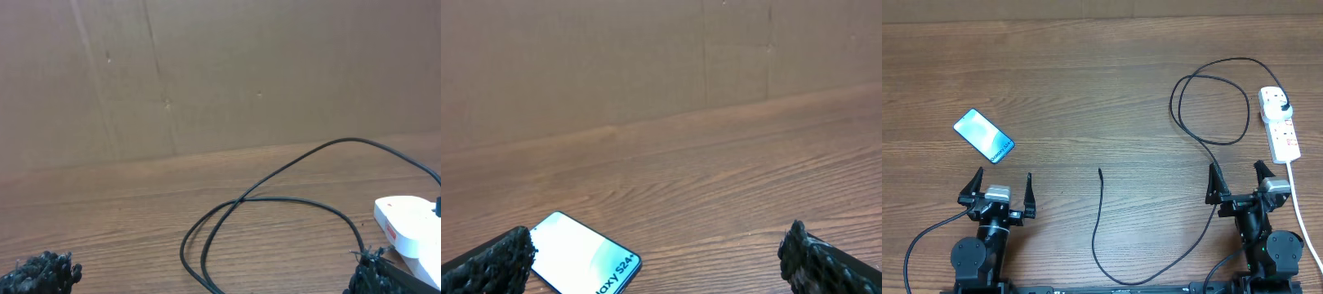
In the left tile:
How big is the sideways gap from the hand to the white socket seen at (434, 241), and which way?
right: 0.201 m

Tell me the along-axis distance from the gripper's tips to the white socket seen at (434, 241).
approx. 0.141 m

